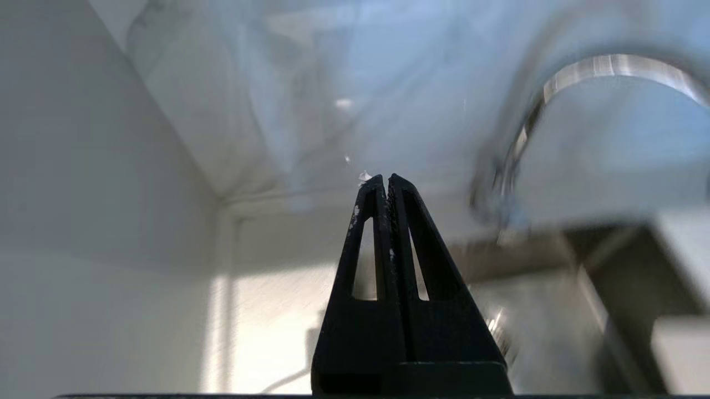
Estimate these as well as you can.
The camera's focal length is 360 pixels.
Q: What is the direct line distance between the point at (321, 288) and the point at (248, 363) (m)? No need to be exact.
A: Around 0.14 metres.
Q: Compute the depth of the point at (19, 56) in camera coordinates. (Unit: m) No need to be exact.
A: Maybe 0.26 metres.
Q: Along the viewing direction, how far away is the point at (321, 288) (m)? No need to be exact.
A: Its depth is about 0.55 metres.
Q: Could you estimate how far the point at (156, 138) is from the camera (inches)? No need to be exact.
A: Estimated at 16 inches.
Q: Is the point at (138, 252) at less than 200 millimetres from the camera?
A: nope
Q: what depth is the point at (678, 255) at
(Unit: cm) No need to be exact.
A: That's 55 centimetres.
